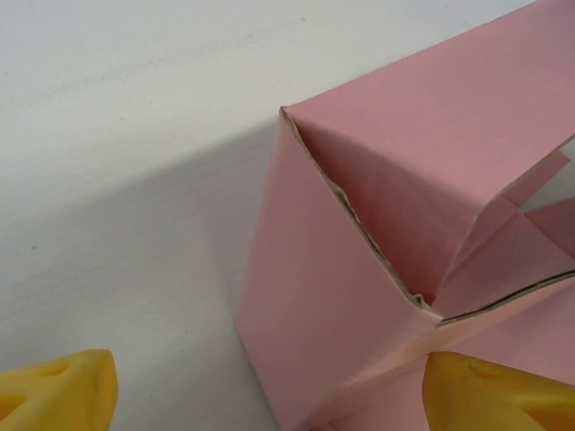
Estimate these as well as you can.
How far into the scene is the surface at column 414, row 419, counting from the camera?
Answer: around 0.150 m
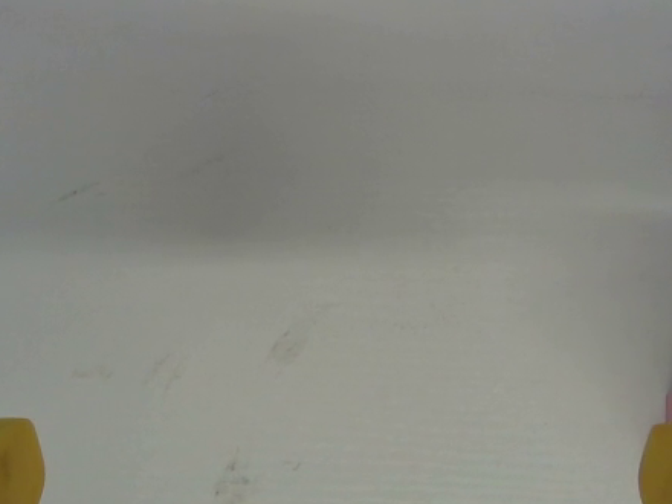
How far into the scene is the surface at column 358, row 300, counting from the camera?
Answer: around 0.236 m
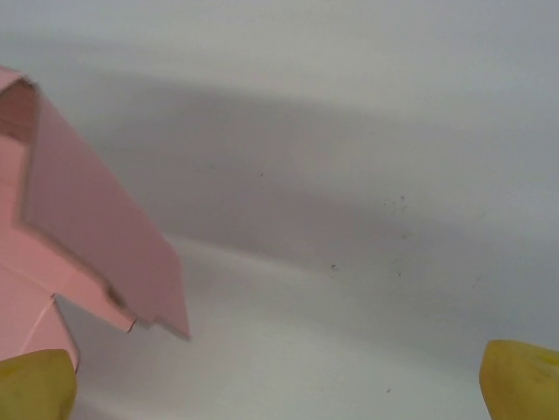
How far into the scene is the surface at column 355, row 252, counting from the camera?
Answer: around 0.279 m
